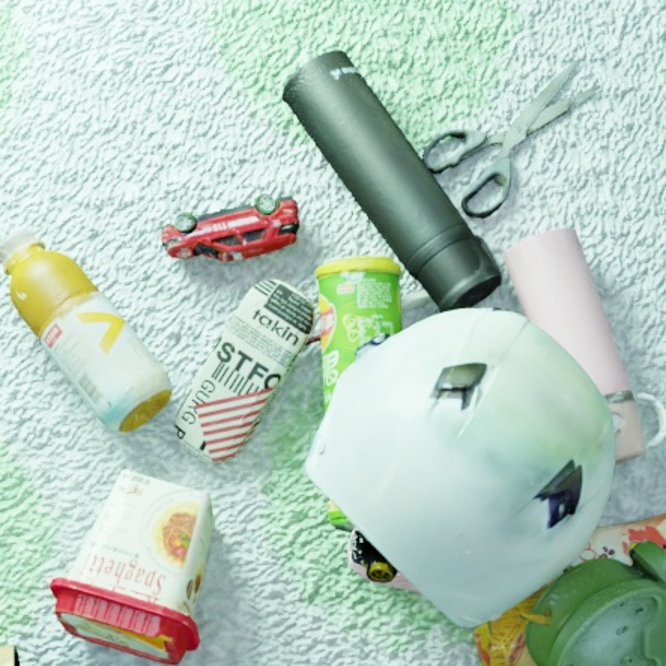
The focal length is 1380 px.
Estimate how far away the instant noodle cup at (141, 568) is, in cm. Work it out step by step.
Opposite edges: (161, 479), (113, 648)
True size across the view ≈ 13.9 cm
Apparent size = √((161 - 113)² + (648 - 479)²) = 176 px
Depth = focal length · true size / apparent size = 1380 · 13.9 / 176 = 109.0 cm
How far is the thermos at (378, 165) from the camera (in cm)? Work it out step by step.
Opposite edges: (304, 64), (477, 303)
True size across the view ≈ 25.2 cm
Apparent size = √((477 - 304)² + (303 - 64)²) = 295 px
Depth = focal length · true size / apparent size = 1380 · 25.2 / 295 = 117.9 cm
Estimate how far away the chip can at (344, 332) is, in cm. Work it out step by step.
Opposite edges: (347, 257), (347, 530)
True size across the view ≈ 22.3 cm
Apparent size = 530 - 257 = 273 px
Depth = focal length · true size / apparent size = 1380 · 22.3 / 273 = 112.7 cm
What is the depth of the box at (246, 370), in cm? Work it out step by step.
Opposite edges: (295, 289), (194, 452)
True size across the view ≈ 15.8 cm
Apparent size = √((295 - 194)² + (452 - 289)²) = 192 px
Depth = focal length · true size / apparent size = 1380 · 15.8 / 192 = 113.6 cm
